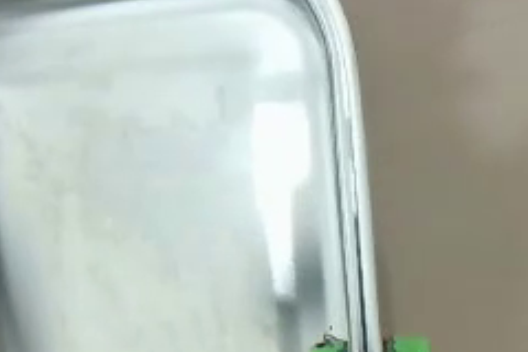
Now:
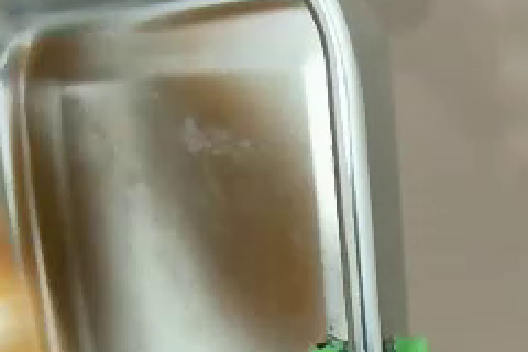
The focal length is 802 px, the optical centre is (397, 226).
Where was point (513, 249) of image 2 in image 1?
[377, 255]
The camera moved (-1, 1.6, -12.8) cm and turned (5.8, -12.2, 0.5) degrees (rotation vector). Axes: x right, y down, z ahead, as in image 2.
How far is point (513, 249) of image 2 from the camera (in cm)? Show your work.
Same point in image 1: (377, 255)
Lens distortion: small
With the camera's turn undone = (377, 255) rotated by (-5.8, 12.2, -0.5) degrees = (551, 338)
Shift in y = 338 - 249 = 89 px
Pixels from centre = 338 - 226 = 112 px
Depth = (focal length · move down - pixels from centre · move ahead) / shift = (802 · 1.6 - 112 · (-12.8)) / 89 = (1283.2 - (-1433.6)) / 89 = 2716.8 / 89 = 30.5 cm
